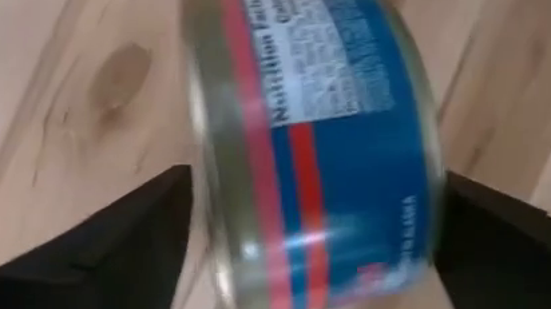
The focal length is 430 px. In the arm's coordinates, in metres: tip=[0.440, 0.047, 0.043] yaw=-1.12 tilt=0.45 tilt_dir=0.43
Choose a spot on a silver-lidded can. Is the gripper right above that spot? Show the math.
Silver-lidded can: at (321, 173)
Going straight down, the gripper lands at: (310, 180)
Error right in the picture ≈ -0.001 m
Error up in the picture ≈ 0.004 m
Picture right, in the arm's axes = (cos(yaw), sin(yaw)) = (cos(-1.12), sin(-1.12)) = (0.436, -0.900)
Picture up, in the arm's axes = (-sin(yaw), cos(yaw)) = (0.900, 0.436)
Move = error right × picture right + error up × picture up = -0.001 × (0.436, -0.900) + 0.004 × (0.900, 0.436) = (0.003, 0.003) m
Goal = tip + move = (0.440, 0.047) + (0.003, 0.003) = (0.443, 0.050) m
Length of the move = √(0.003² + 0.003²) = 0.004 m
Lined up (within 0.02 m)? 0.004 < 0.02, so yes
